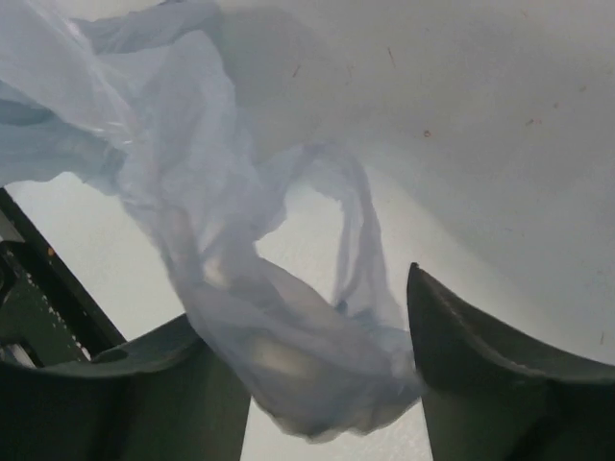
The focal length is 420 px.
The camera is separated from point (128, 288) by 13.1 inches.
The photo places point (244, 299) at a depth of 4.7 inches.
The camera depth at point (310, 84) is 11.2 inches.
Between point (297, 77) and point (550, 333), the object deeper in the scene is point (297, 77).
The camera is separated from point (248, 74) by 12.1 inches.
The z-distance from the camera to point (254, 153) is 11.7 inches.
